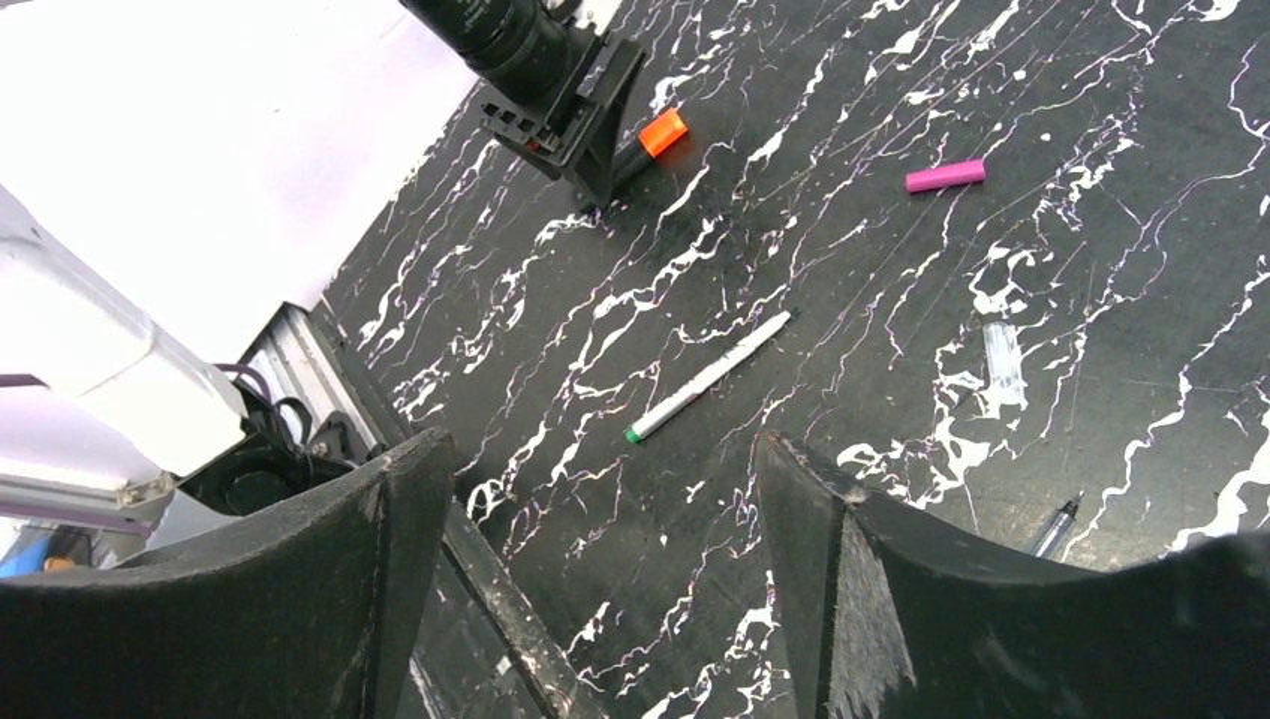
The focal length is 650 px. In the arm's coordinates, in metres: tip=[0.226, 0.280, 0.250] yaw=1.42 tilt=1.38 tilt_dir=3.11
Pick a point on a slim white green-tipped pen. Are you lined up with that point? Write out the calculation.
Slim white green-tipped pen: pixel (646, 426)
Going straight down, the gripper lands at: (860, 578)
Error right in the picture: about -0.116 m
Error up in the picture: about 0.104 m
Picture right, in the arm's axes = (cos(yaw), sin(yaw)) = (cos(1.42), sin(1.42)) = (0.150, 0.989)
Picture up, in the arm's axes = (-sin(yaw), cos(yaw)) = (-0.989, 0.150)
Move = error right * picture right + error up * picture up = -0.116 * (0.150, 0.989) + 0.104 * (-0.989, 0.150) = (-0.120, -0.099) m
Target = tip + move = (0.226, 0.280) + (-0.120, -0.099) = (0.106, 0.181) m
Distance to move = sqrt((-0.120)^2 + (-0.099)^2) = 0.156 m
Lined up (within 0.02 m)? 0.156 >= 0.02, so no
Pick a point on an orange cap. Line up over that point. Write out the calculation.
Orange cap: pixel (664, 131)
Going straight down, the gripper lands at: (860, 578)
Error right in the picture: about -0.085 m
Error up in the picture: about 0.334 m
Picture right, in the arm's axes = (cos(yaw), sin(yaw)) = (cos(1.42), sin(1.42)) = (0.150, 0.989)
Picture up, in the arm's axes = (-sin(yaw), cos(yaw)) = (-0.989, 0.150)
Move = error right * picture right + error up * picture up = -0.085 * (0.150, 0.989) + 0.334 * (-0.989, 0.150) = (-0.343, -0.034) m
Target = tip + move = (0.226, 0.280) + (-0.343, -0.034) = (-0.117, 0.246) m
Distance to move = sqrt((-0.343)^2 + (-0.034)^2) = 0.345 m
Lined up before the move (within 0.02 m)? 0.345 >= 0.02, so no
